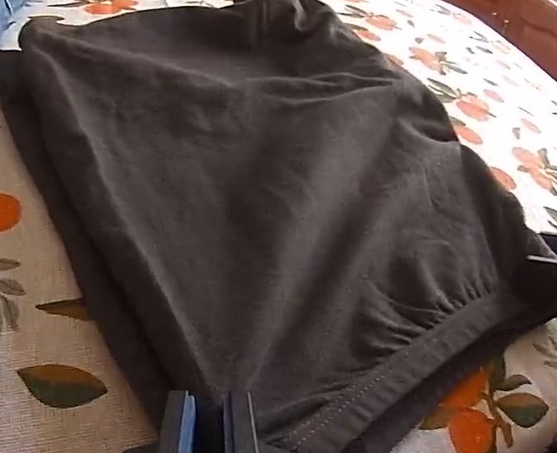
Input: The spot at column 269, row 57 vs the spot at column 331, row 366, which is nearer the lens?
Output: The spot at column 331, row 366 is the nearer one.
Input: please estimate depth for the spot at column 217, row 20
Use mm. Roughly is fine.
Output: It's about 274 mm away.
Input: Tell me how far into the scene the spot at column 310, row 158 sits, measured from the camera. Use mm. Roughly is fine.
Output: I'd say 212 mm.
Input: More than 110 mm between the camera and the spot at column 497, row 444?
Output: Yes
Input: Is the spot at column 401, row 237 at less than 80 mm from the camera?
Output: No
